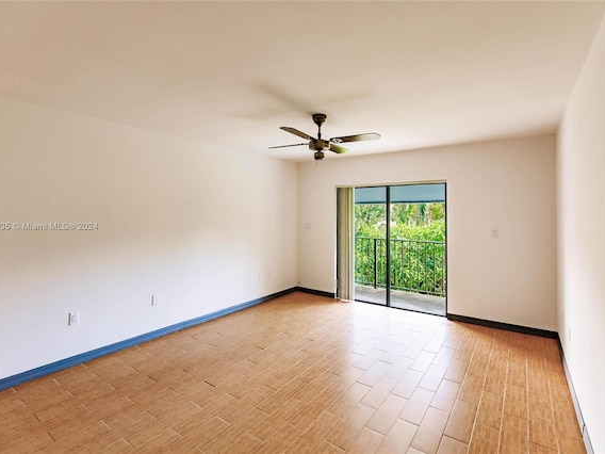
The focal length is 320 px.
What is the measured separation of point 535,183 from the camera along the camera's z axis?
12.7ft

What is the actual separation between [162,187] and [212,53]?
234 centimetres

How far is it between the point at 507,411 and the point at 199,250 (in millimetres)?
3677

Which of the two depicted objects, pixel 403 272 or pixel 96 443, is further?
pixel 403 272

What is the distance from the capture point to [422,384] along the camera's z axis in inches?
111

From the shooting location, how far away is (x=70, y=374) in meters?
2.99

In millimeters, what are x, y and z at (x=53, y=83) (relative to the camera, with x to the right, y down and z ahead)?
(-1869, -1078, 2426)

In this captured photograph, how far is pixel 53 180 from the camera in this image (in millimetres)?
3027

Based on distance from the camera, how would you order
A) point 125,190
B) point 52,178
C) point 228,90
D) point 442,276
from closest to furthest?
point 228,90 → point 52,178 → point 125,190 → point 442,276

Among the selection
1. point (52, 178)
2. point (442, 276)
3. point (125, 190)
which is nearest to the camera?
point (52, 178)

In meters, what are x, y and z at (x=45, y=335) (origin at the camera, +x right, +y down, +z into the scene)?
(-2.37, 1.00, 2.97)

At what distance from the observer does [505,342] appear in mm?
3697

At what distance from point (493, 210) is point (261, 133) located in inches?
122

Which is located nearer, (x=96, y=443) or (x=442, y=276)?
(x=96, y=443)

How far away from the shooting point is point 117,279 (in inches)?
139

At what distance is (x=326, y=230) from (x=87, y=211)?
356 centimetres

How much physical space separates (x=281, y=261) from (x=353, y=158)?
2.18m

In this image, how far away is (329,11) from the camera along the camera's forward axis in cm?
154

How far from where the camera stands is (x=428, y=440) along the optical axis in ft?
6.92

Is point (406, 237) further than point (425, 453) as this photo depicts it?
Yes

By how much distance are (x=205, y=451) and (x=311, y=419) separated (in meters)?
0.74

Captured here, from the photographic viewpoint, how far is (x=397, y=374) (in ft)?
9.81

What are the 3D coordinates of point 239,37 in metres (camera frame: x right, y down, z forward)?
(-0.35, -1.04, 1.78)
